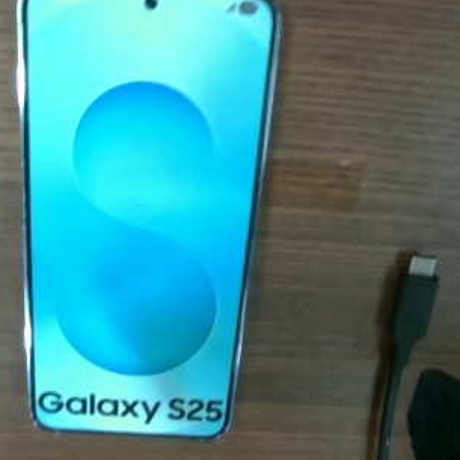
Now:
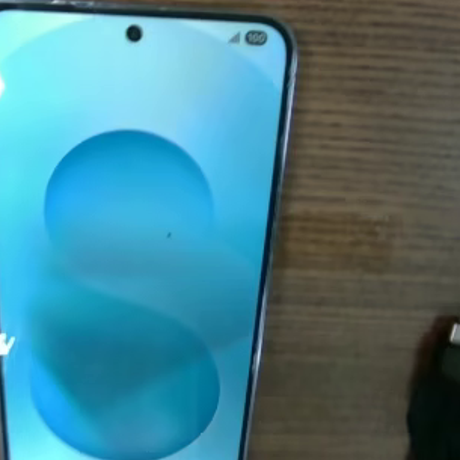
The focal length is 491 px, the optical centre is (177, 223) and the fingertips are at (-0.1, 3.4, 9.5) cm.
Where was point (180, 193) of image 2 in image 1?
[186, 137]
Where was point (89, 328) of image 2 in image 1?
[108, 253]
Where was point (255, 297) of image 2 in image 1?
[246, 227]
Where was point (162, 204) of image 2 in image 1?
[171, 145]
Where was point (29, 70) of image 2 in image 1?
[65, 31]
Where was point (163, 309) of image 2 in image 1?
[170, 237]
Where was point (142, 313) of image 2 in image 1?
[152, 240]
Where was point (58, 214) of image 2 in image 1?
[86, 154]
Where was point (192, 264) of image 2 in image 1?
[195, 197]
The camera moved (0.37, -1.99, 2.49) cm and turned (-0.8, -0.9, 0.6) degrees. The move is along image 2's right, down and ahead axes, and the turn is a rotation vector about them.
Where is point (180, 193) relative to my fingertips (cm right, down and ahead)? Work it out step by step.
Match in image 1: (186, 137)
Lens distortion: small
Without the rotation = (186, 137) rotated by (0.8, 0.9, -0.6) degrees = (193, 130)
Parallax in y = 130 − 193 = -63 px
Pixels from centre = 130 − 223 = -93 px
Depth = (focal length × move down − pixels from centre × move ahead) ÷ parallax = (491 × (-1.99) − (-93) × 2.49) ÷ (-63) = (-977.09 − (-231.57)) ÷ (-63) = -745.52 ÷ (-63) = 11.8 cm
Right of the camera = (x − centre x) × depth ÷ focal length = (180 − 177) × 11.8 ÷ 491 = 0.1 cm
Down from the camera = (y − centre y) × depth ÷ focal length = (193 − 223) × 11.8 ÷ 491 = -0.7 cm
From the fingertips = (right, down, depth) − fingertips = (0.1, -0.7, 11.8) − (-0.1, 3.4, 9.5) = (0.2, -4.1, 2.3) cm
Between the fingers? no
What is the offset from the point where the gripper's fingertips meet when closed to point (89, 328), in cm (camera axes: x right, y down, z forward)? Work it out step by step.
Match in image 1: (108, 253)
Lens distortion: small
Without the rotation = (108, 253) rotated by (0.8, 0.9, -0.6) degrees = (116, 247)
Parallax in y = 247 − 328 = -81 px
Pixels from centre = 247 − 223 = 24 px
Depth = (focal length × move down − pixels from centre × move ahead) ÷ parallax = (491 × (-1.99) − 24 × 2.49) ÷ (-81) = (-977.09 − 59.76) ÷ (-81) = -1036.85 ÷ (-81) = 12.8 cm
Right of the camera = (x − centre x) × depth ÷ focal length = (89 − 177) × 12.8 ÷ 491 = -2.3 cm
Down from the camera = (y − centre y) × depth ÷ focal length = (328 − 223) × 12.8 ÷ 491 = 2.7 cm
From the fingertips = (right, down, depth) − fingertips = (-2.3, 2.7, 12.8) − (-0.1, 3.4, 9.5) = (-2.2, -0.7, 3.3) cm
Between the fingers? no
